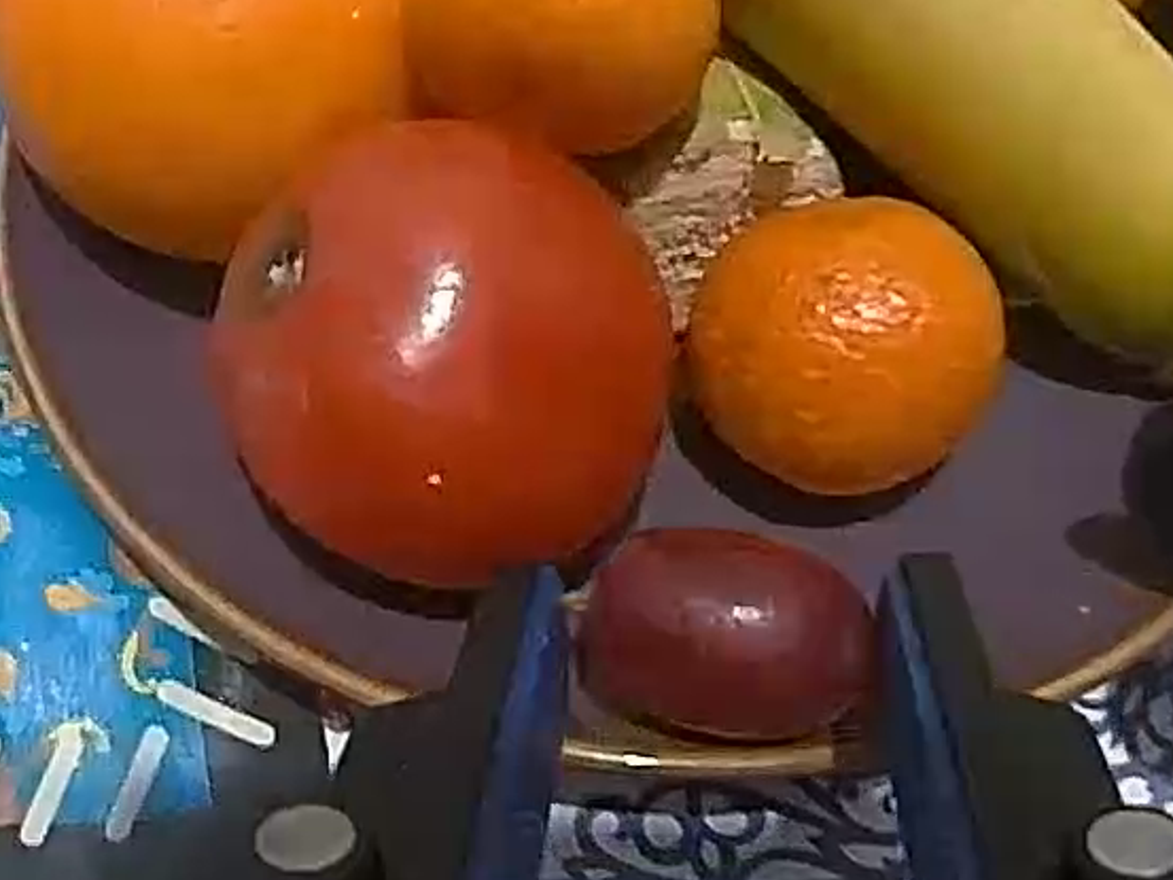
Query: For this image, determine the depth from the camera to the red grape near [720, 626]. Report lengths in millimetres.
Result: Depth: 116 mm.
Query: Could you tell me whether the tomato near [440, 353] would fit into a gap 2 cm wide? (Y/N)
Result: N
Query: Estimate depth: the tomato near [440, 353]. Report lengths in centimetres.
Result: Roughly 11.6 cm.
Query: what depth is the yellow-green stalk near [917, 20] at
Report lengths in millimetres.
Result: 145 mm.
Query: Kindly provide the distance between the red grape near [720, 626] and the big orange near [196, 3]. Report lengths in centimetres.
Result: They're about 8.3 cm apart.
